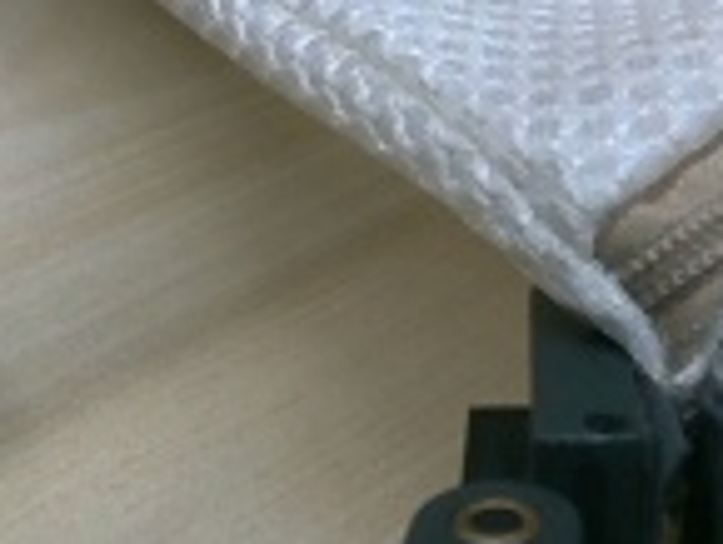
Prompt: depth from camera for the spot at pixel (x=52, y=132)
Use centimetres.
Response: About 17.8 cm from the camera.

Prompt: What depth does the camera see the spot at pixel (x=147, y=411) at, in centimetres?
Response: Maybe 15.0 cm.

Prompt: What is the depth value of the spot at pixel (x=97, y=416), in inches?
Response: Estimated at 5.9 in.

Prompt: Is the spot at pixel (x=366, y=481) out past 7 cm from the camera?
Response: yes

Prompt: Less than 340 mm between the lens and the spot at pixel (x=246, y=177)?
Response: yes

